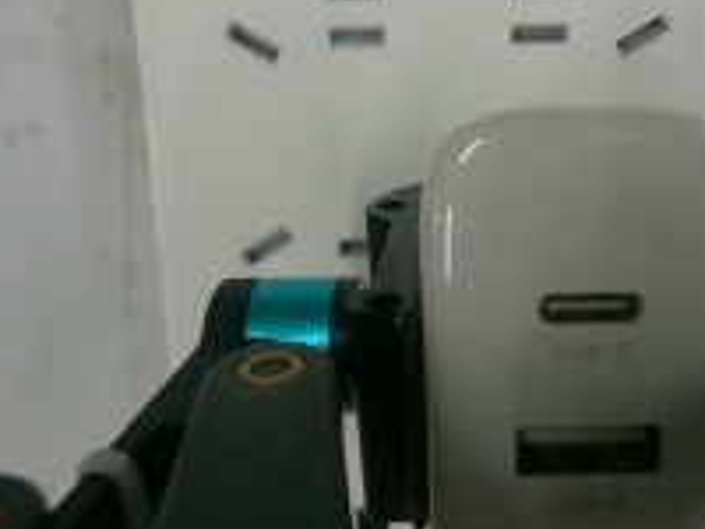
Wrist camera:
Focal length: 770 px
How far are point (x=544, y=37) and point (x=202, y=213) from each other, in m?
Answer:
0.055 metres
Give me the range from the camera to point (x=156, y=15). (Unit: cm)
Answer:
11.3 centimetres
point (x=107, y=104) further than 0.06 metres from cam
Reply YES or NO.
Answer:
YES
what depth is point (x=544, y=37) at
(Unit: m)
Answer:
0.104 metres
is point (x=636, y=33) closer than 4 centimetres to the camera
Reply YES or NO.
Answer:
NO
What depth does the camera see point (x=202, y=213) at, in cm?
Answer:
11.7 centimetres
